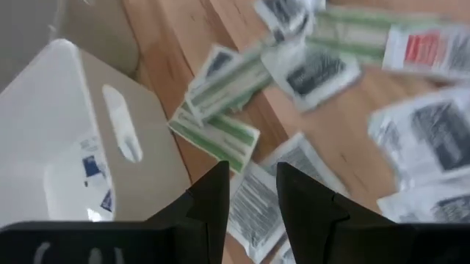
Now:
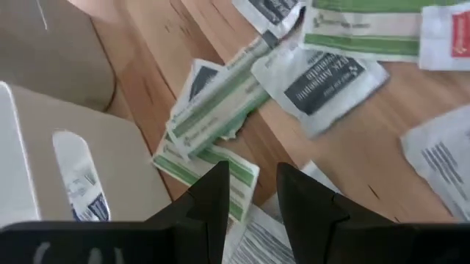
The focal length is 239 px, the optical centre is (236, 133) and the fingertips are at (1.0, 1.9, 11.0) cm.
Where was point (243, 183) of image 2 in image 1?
[245, 144]
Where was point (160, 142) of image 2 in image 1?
[176, 109]
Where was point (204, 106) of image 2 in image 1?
[219, 83]
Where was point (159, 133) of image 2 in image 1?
[176, 102]
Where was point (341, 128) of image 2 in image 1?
[324, 109]
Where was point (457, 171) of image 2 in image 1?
[399, 141]
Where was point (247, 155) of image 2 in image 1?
[249, 123]
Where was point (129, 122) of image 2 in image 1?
[149, 92]
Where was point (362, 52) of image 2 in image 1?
[346, 53]
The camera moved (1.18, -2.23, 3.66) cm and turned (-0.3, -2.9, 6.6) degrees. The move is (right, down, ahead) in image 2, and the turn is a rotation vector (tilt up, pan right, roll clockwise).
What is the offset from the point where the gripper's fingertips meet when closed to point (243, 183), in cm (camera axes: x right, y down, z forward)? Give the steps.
In image 1: (245, 144)
Lens distortion: small
With the camera's turn undone = (245, 144) rotated by (0.3, 2.9, -6.6) degrees = (258, 141)
Disparity in y = 141 - 183 = -42 px
Pixels from centre = 141 - 133 = 8 px
Depth = (focal length × move down - pixels from centre × move ahead) / disparity = (239 × (-2.23) - 8 × 3.66) / (-42) = (-532.97 - 29.28) / (-42) = -562.25 / (-42) = 13.4 cm
Right of the camera = (x - centre x) × depth / focal length = (243 - 236) × 13.4 / 239 = 0.4 cm
Down from the camera = (y - centre y) × depth / focal length = (183 - 133) × 13.4 / 239 = 2.8 cm
Offset = (right, down, depth) - fingertips = (0.4, 2.8, 13.4) - (1.0, 1.9, 11.0) = (-0.6, 0.9, 2.4) cm
Between the fingers? no
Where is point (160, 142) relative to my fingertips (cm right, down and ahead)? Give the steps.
In image 1: (176, 109)
Lens distortion: small
With the camera's turn undone = (176, 109) rotated by (0.3, 2.9, -6.6) degrees = (186, 114)
Disparity in y = 114 - 142 = -28 px
Pixels from centre = 114 - 133 = -19 px
Depth = (focal length × move down - pixels from centre × move ahead) / disparity = (239 × (-2.23) - (-19) × 3.66) / (-28) = (-532.97 - (-69.54)) / (-28) = -463.43 / (-28) = 16.6 cm
Right of the camera = (x - centre x) × depth / focal length = (160 - 236) × 16.6 / 239 = -5.3 cm
Down from the camera = (y - centre y) × depth / focal length = (142 - 133) × 16.6 / 239 = 0.6 cm
Offset = (right, down, depth) - fingertips = (-5.3, 0.6, 16.6) - (1.0, 1.9, 11.0) = (-6.3, -1.3, 5.6) cm
Between the fingers? no
